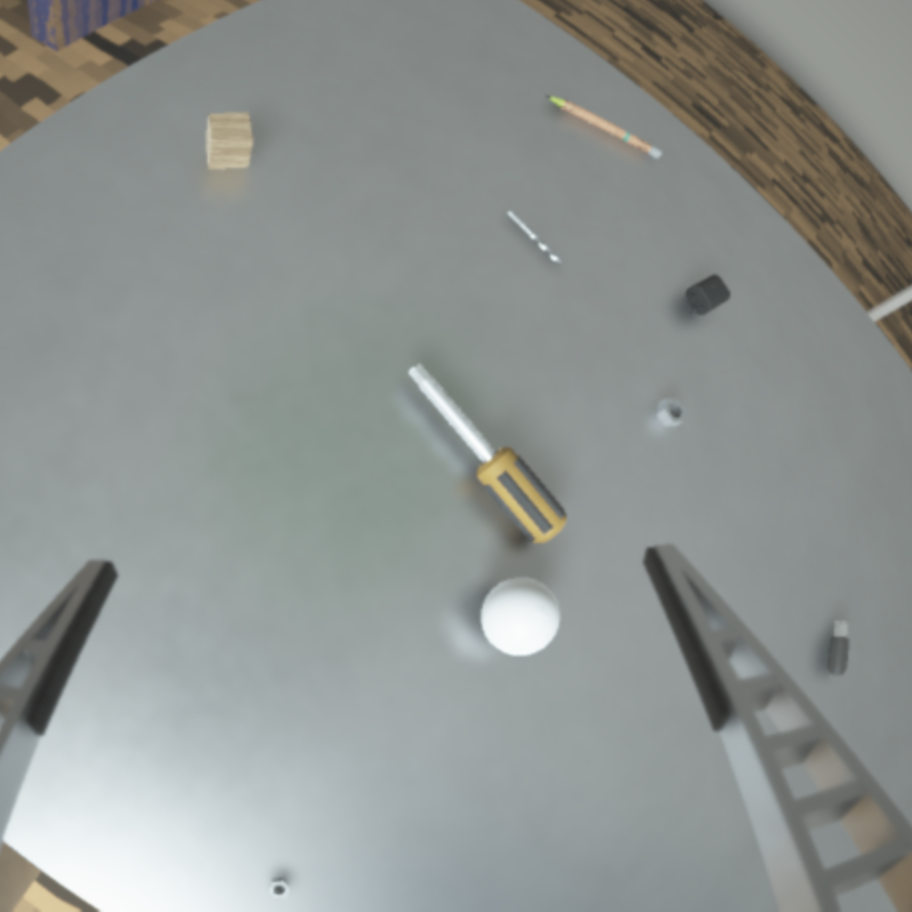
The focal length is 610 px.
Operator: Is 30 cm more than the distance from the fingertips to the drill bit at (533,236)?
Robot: No
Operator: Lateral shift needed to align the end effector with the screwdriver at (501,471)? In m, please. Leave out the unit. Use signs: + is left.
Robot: -0.058
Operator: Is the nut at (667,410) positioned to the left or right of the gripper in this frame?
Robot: right
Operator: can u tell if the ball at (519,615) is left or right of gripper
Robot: right
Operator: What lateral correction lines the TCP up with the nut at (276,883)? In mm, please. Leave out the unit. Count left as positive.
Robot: 65
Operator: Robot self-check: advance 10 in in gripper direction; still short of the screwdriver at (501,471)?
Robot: No
